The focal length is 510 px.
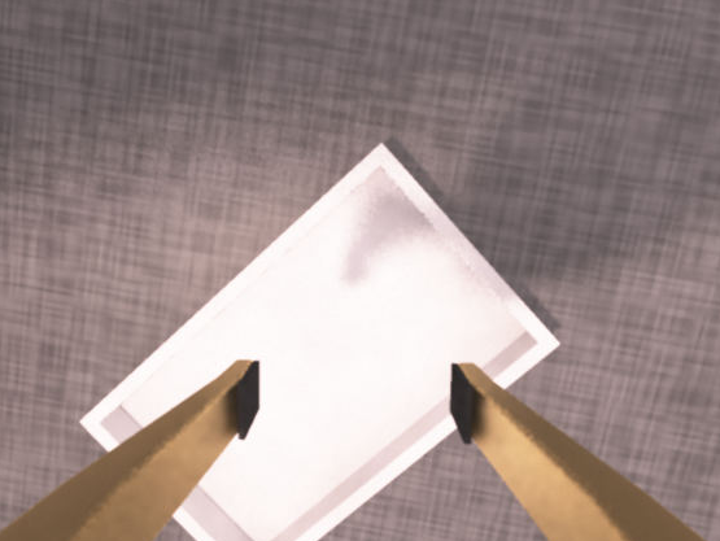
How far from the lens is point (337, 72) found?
266mm

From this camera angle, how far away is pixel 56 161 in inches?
10.96

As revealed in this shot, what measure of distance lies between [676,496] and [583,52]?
0.826 ft

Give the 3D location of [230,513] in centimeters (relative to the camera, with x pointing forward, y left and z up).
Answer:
(30.6, 7.7, -14.4)

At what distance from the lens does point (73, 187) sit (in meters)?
0.280

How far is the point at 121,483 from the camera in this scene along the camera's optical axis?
9.0cm

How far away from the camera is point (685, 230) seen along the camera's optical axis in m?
0.274

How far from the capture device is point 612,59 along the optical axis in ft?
0.857

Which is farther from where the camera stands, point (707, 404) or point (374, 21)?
point (707, 404)

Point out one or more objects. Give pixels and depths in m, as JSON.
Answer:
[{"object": "tray", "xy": [332, 362], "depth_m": 0.289}]

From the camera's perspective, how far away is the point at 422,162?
27.3 cm

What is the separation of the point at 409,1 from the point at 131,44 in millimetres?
148

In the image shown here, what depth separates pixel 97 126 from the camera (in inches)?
10.81

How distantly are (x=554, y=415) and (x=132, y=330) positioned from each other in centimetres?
24.5

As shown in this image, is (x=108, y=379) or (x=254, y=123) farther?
(x=108, y=379)

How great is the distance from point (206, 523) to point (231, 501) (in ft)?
0.063

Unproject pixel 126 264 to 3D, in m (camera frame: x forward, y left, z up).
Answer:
(0.287, 0.132, 0.004)

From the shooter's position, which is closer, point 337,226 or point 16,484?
point 337,226
